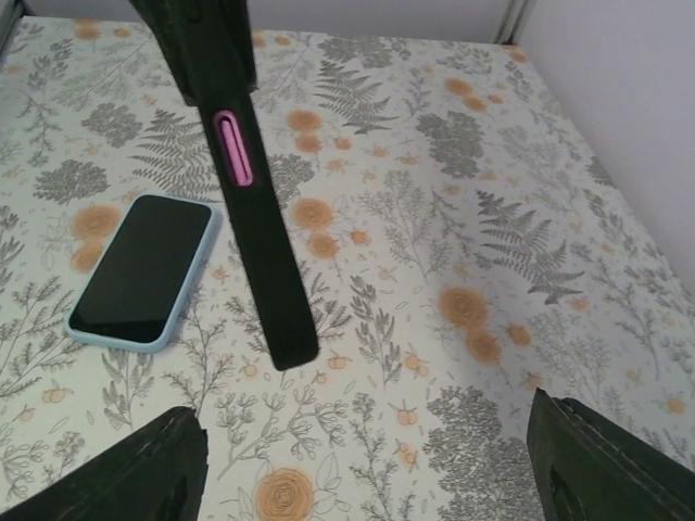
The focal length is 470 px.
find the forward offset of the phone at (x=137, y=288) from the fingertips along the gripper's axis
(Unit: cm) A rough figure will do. 25 centimetres
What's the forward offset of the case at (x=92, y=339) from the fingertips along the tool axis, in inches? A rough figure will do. 8 inches
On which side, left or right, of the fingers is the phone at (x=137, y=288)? Left
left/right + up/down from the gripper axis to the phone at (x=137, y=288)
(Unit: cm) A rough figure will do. Left by 19 centimetres / down by 11 centimetres
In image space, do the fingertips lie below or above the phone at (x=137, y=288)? Below
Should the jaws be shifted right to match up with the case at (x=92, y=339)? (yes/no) No
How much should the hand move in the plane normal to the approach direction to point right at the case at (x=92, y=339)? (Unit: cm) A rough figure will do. Left by 21 centimetres / down by 13 centimetres
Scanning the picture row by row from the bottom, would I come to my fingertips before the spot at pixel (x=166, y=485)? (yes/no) No
